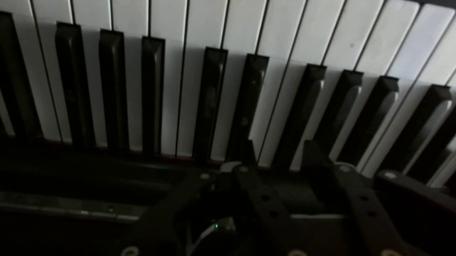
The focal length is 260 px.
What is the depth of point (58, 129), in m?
0.20
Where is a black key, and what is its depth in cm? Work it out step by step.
Location: (247, 103)
Edge pixels: (235, 106), (255, 111)
Apparent span = √((255 - 235)² + (111 - 106)²) = 21 px
Actual span ≈ 1.5 cm
Depth = focal length × actual span / apparent span = 260 × 1.5 / 21 = 18.6 cm
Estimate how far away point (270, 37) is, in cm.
16.6
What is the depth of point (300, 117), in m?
0.19
